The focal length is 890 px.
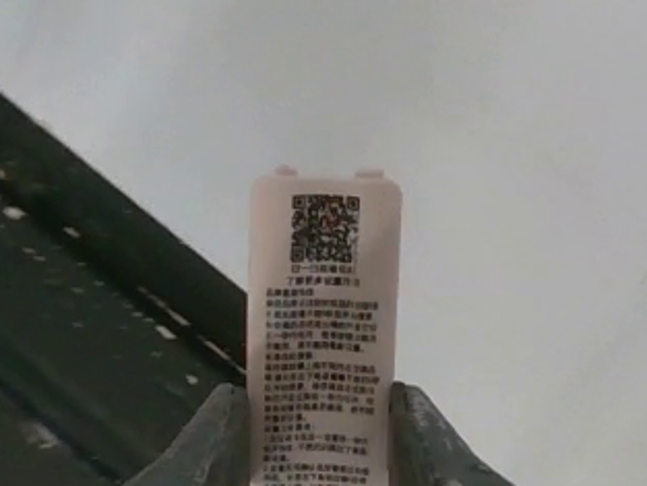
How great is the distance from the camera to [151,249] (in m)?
0.345

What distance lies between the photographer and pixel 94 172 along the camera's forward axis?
34.9cm

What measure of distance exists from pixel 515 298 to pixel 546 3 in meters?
0.106

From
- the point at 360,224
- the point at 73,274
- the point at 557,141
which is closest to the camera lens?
the point at 360,224

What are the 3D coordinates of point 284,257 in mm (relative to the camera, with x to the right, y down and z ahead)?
(-6, 2, 142)

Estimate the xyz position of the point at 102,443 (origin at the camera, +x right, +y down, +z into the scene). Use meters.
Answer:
(-0.086, 0.078, 0.343)

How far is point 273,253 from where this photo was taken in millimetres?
142

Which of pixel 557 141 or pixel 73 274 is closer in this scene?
pixel 557 141

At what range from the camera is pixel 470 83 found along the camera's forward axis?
0.327 meters

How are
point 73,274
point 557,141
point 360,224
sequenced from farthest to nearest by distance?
point 73,274 > point 557,141 > point 360,224

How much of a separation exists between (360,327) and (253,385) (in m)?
0.020

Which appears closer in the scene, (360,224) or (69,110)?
(360,224)

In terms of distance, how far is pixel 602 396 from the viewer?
31.9 centimetres

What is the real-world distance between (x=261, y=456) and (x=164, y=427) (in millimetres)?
200

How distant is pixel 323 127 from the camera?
0.335 m

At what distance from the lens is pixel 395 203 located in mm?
140

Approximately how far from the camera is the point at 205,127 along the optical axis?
0.342 meters

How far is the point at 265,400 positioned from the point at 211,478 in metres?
0.050

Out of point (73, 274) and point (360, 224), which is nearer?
point (360, 224)

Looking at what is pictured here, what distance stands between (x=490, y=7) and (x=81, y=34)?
0.512 feet

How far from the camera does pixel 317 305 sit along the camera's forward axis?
0.470 ft

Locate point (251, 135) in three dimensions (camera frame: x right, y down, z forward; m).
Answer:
(-0.027, -0.040, 0.339)

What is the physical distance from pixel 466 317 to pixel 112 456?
5.76 inches
